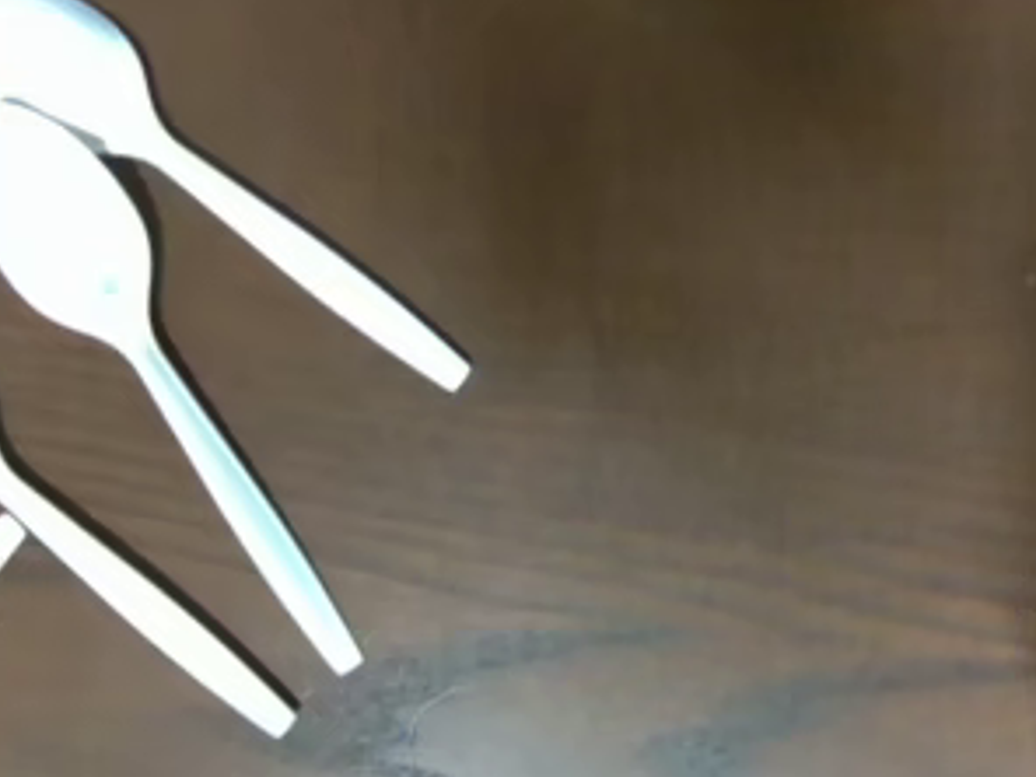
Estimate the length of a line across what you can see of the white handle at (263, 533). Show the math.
True size ≈ 9.9 cm
Endpoints: (138, 346), (352, 666)
Size in the image = √((352 − 138)² + (666 − 346)²) = 385 px
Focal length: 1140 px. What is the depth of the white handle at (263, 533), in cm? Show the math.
Depth = focal length × true size / size in the image = 1140 × 9.9 / 385 = 29.3 cm
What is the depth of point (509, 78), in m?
0.294
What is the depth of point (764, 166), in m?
0.292
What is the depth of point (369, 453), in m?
0.296
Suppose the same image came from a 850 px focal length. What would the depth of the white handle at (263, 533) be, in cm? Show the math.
Depth = focal length × true size / size in the image = 850 × 9.9 / 385 = 21.9 cm
